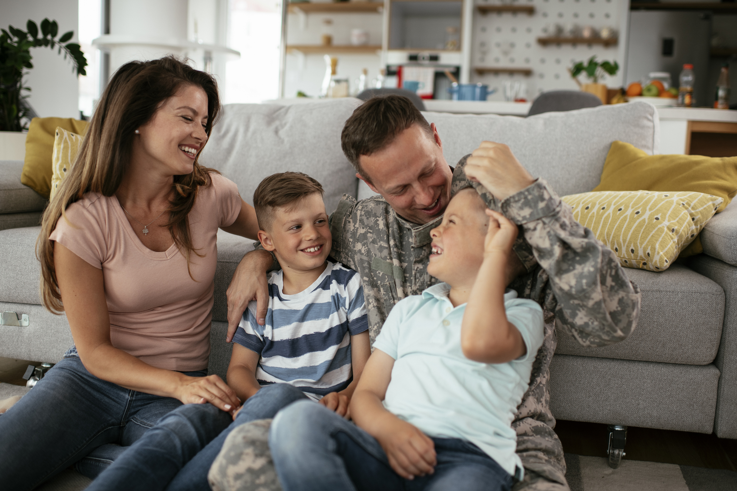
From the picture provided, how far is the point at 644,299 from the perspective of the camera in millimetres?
1311

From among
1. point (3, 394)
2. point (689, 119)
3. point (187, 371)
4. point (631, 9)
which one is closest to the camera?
point (187, 371)

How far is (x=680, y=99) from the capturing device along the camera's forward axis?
14.0 ft

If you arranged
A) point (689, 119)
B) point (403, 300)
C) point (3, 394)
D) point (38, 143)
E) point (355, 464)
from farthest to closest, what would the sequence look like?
point (689, 119) → point (38, 143) → point (3, 394) → point (403, 300) → point (355, 464)

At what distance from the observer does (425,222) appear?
118cm

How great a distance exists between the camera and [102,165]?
1.15 meters

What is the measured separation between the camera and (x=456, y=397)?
86 centimetres

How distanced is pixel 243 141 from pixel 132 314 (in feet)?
3.36

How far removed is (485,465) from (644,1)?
19.9 ft

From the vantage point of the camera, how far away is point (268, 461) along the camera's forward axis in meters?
0.79

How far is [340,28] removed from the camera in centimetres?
623

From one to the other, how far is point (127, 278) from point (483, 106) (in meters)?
3.54

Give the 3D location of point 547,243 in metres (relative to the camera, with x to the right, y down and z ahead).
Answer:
(0.28, 0.00, 0.84)

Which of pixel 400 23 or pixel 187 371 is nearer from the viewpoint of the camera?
pixel 187 371

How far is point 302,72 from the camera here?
644cm

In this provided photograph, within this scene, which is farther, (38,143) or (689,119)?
(689,119)

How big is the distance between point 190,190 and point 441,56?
495 cm

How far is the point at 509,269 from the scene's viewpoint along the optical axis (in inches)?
37.7

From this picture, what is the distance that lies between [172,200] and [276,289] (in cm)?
33

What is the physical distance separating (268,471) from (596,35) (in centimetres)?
606

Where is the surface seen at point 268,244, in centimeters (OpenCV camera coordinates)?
(-24, 0, 131)

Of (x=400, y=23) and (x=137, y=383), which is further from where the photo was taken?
(x=400, y=23)

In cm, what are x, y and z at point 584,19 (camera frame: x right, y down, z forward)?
(230, -241, 570)
